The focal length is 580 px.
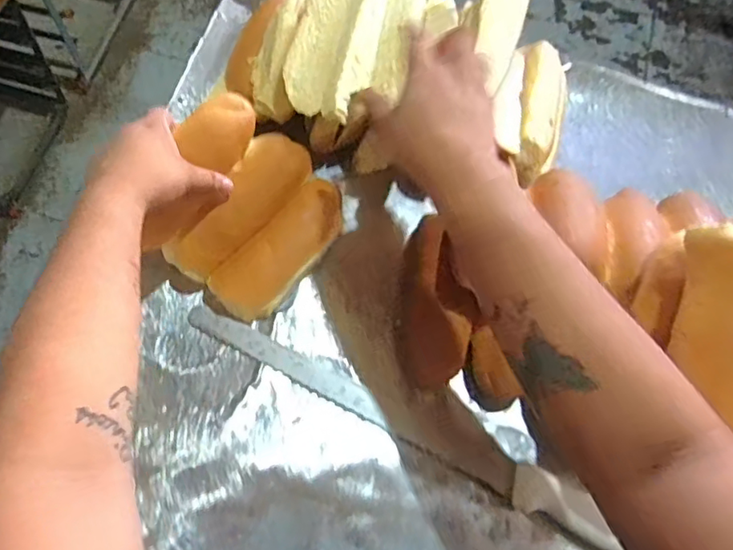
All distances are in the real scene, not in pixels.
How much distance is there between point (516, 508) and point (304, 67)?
40.9 cm

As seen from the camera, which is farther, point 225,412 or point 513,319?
point 225,412

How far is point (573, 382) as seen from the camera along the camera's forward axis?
1.100 ft

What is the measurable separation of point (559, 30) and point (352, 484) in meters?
1.721

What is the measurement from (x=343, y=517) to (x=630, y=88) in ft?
1.714

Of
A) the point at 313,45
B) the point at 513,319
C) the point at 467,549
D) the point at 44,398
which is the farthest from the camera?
the point at 313,45

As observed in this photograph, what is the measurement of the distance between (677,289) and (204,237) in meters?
0.353

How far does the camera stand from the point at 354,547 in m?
0.457

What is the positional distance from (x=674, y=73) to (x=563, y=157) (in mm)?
1424

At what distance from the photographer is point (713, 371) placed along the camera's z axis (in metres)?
0.413

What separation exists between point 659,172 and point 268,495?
0.493 m

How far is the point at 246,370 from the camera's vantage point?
0.498 metres

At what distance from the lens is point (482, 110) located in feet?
1.307

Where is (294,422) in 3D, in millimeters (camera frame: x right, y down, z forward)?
(-63, 124, 487)

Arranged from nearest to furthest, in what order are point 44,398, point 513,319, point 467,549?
point 44,398, point 513,319, point 467,549

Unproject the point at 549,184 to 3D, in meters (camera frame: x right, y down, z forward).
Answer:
(0.156, -0.080, 0.533)

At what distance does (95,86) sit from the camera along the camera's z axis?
154.4 cm

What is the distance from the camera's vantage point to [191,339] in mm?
504

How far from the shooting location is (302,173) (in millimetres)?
519

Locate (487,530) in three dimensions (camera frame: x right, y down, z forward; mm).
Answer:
(90, 198, 478)

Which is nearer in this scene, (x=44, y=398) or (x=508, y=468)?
(x=44, y=398)

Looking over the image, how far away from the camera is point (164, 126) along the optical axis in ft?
1.415
